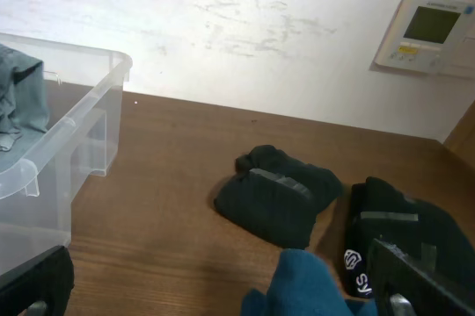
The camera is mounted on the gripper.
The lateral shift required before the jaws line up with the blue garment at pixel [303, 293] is 5.2 cm to the right.
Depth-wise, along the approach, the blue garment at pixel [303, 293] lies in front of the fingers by 4.0 cm.
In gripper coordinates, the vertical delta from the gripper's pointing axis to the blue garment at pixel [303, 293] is 6.2 cm down.
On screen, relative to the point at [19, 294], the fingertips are higher.
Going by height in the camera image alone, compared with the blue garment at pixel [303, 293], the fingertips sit higher.
